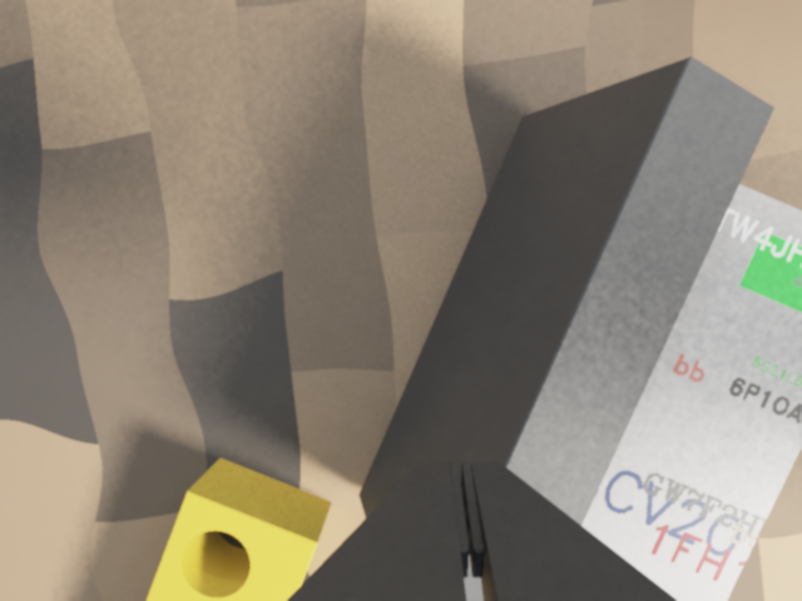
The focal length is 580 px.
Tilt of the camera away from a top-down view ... 4 deg
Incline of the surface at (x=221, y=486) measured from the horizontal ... 90 deg
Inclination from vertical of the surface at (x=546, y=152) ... 15 deg
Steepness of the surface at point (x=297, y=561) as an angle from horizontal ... 0 deg
